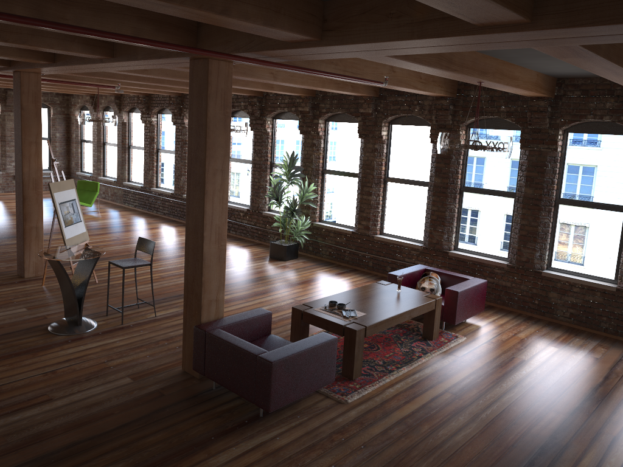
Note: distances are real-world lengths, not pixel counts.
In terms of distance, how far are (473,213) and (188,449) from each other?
5.89 metres

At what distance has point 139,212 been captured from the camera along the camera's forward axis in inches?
575

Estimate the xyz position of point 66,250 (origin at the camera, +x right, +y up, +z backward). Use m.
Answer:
(-2.90, -0.49, -6.37)

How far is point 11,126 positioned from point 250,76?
1230cm

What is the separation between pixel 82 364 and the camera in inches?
216

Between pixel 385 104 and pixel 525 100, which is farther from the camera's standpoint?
pixel 385 104

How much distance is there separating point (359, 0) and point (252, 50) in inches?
42.3

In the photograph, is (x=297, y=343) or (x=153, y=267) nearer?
(x=297, y=343)

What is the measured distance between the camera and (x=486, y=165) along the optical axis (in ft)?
27.4

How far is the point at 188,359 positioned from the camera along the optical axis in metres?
5.40

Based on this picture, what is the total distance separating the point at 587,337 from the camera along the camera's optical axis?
7122 millimetres

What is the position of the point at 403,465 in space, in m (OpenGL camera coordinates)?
(0.70, -1.97, -4.12)

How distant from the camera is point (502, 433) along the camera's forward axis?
15.3ft

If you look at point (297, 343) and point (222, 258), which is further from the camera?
point (222, 258)

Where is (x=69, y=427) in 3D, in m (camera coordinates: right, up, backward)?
(-1.96, -1.77, -4.37)

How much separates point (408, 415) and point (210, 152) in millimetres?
3009

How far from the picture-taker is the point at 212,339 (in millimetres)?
4918

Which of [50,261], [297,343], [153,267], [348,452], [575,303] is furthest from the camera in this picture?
[153,267]

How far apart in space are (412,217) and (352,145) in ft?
6.00

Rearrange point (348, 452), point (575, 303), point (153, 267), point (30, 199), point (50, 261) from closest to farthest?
point (348, 452), point (50, 261), point (575, 303), point (30, 199), point (153, 267)

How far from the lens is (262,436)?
173 inches

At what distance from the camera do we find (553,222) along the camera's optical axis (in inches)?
304

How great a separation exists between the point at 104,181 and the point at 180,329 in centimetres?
1092
